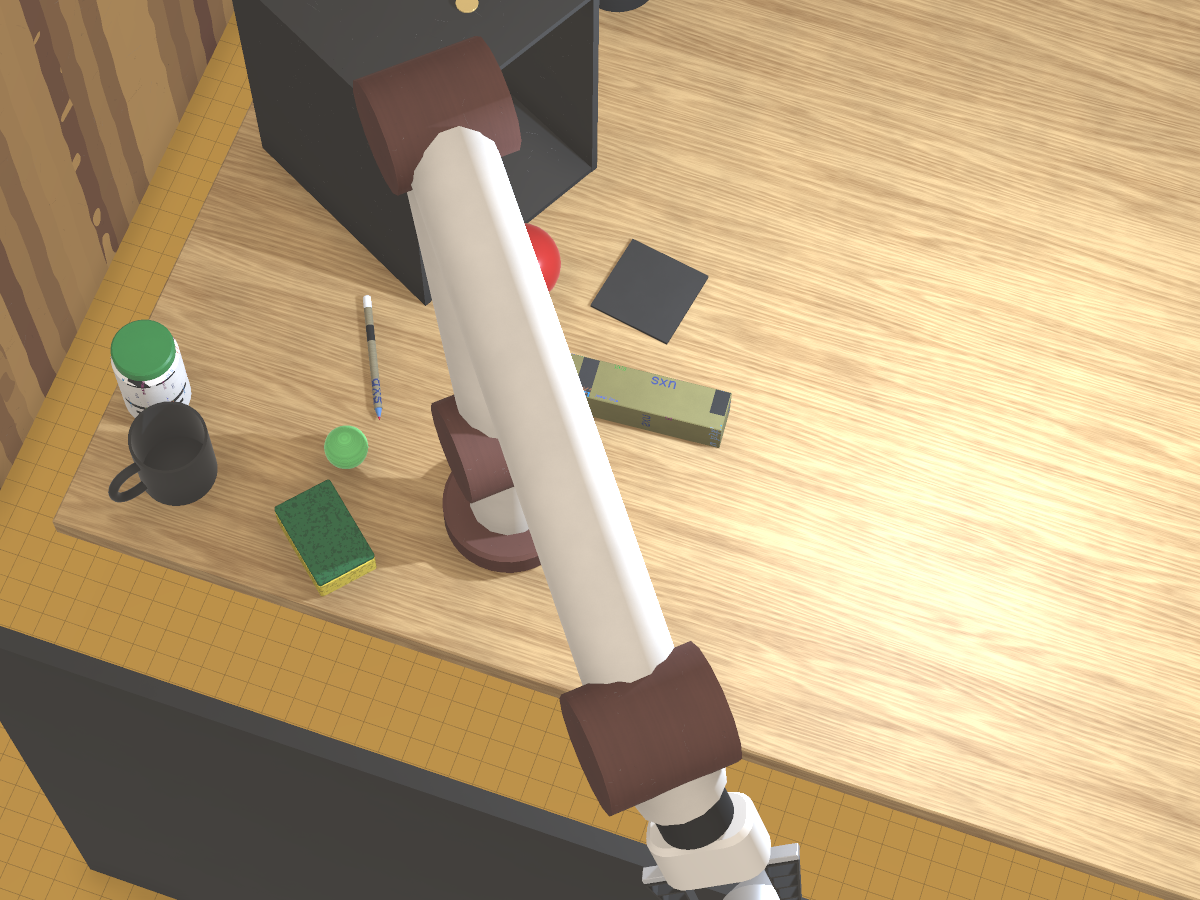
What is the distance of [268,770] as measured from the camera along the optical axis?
2464 millimetres

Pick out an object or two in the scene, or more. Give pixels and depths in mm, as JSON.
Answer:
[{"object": "mug", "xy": [168, 456], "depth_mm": 2605}, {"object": "tile", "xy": [649, 291], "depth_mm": 2687}]

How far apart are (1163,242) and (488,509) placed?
77.6cm

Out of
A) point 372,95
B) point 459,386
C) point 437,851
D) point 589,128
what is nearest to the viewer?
point 372,95

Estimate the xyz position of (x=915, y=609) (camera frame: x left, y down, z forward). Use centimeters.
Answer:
(-30.6, 15.5, 254.6)

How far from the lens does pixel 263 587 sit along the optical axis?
2.55m

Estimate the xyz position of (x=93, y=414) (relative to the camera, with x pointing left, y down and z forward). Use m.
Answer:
(0.654, -0.046, 3.390)

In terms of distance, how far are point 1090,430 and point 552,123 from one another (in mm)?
641

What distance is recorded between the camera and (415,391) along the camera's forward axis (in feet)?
8.67

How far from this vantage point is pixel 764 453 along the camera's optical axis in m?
2.62

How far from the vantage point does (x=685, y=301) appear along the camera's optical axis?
105.61 inches

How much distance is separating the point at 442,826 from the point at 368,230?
624 millimetres

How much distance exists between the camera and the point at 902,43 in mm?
2822

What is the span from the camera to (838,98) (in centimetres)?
279.2

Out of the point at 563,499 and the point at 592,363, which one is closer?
the point at 563,499

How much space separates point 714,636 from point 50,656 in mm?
628

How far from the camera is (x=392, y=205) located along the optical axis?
8.364 feet

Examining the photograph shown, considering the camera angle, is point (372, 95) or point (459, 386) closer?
point (372, 95)
